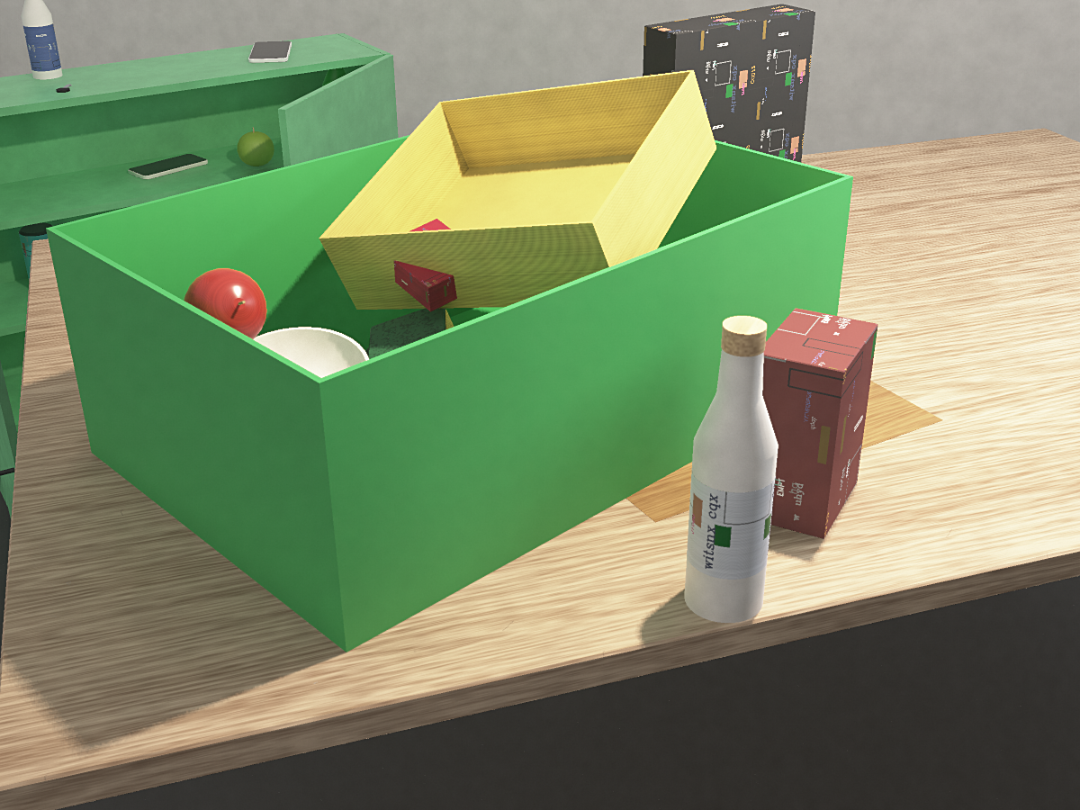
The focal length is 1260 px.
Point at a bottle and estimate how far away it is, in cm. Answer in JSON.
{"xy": [733, 484], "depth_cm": 88.3}
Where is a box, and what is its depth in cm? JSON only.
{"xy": [816, 414], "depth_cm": 98.9}
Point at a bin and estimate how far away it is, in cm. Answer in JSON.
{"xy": [526, 184], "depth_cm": 126.4}
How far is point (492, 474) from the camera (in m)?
0.959
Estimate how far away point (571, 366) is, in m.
0.981
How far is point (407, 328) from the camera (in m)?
1.130
